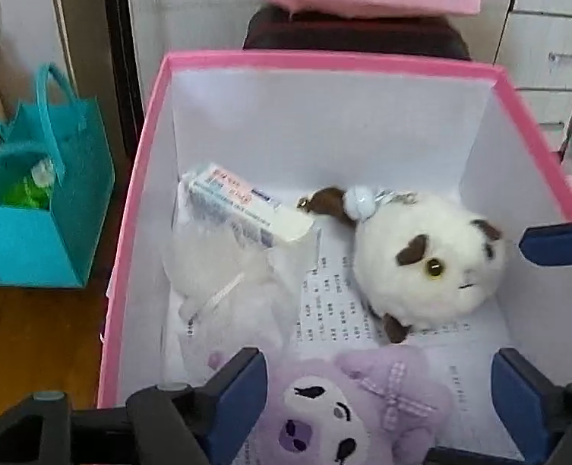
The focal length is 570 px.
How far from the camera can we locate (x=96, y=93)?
118.0 centimetres

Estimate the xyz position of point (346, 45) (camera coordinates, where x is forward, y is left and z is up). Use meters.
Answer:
(0.799, -0.084, 0.275)

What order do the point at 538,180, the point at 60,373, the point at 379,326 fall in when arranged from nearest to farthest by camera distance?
the point at 538,180 < the point at 379,326 < the point at 60,373

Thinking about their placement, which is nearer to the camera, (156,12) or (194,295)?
(194,295)

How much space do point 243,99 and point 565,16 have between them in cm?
94.1

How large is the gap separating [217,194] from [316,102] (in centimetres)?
8.0

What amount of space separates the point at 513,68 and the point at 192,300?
3.324 ft

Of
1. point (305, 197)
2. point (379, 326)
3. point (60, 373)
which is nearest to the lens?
point (379, 326)

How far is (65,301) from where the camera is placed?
1.113 m

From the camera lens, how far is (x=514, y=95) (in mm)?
300

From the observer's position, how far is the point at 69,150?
871mm

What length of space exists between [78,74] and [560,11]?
998 mm

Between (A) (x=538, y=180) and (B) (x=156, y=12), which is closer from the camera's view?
(A) (x=538, y=180)

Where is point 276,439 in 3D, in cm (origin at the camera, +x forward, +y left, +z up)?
(23.8, 0.6, -9.1)

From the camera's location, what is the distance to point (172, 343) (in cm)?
30.0

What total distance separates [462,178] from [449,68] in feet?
0.287

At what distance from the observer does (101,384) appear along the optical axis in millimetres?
173

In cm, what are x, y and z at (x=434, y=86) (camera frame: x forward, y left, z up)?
(32.4, -8.7, 8.8)

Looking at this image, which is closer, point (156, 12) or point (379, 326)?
point (379, 326)

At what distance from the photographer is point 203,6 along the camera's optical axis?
918mm

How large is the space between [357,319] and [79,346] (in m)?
0.873

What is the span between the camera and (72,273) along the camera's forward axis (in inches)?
34.73

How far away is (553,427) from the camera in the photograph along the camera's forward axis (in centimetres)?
9.7
